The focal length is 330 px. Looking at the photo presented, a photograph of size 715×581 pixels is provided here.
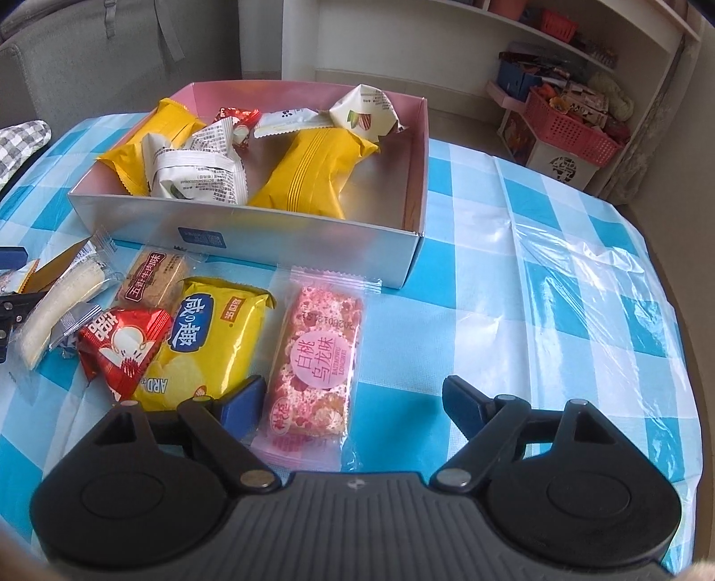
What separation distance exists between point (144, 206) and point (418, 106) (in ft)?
0.813

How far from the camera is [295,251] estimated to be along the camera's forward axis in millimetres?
184

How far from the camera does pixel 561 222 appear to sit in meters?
0.266

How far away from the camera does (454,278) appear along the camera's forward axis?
21.0 centimetres

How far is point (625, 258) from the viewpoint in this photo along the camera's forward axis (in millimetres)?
250

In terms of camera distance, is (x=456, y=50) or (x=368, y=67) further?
(x=368, y=67)

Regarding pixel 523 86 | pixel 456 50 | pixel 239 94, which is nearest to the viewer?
pixel 239 94

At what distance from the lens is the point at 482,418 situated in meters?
0.100

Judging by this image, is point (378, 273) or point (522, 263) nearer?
point (378, 273)

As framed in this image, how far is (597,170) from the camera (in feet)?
2.518

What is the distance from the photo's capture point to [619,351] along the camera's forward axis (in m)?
0.193

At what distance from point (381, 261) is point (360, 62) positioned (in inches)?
44.84

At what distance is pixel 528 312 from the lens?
202mm

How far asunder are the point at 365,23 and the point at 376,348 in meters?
1.155

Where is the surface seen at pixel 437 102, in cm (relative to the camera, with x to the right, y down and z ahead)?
(30.9, -74.7, 104.3)

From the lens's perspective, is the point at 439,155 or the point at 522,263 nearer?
the point at 522,263

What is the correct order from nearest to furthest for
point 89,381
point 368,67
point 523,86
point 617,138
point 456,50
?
point 89,381, point 617,138, point 523,86, point 456,50, point 368,67

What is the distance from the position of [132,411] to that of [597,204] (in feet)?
1.469

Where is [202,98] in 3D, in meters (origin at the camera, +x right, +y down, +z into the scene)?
(-0.166, -0.224, 0.286)

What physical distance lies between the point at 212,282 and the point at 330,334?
71mm

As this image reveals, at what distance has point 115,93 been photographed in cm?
40.3

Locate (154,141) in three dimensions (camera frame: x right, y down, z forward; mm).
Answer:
(-142, -116, 185)

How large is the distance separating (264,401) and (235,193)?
153mm
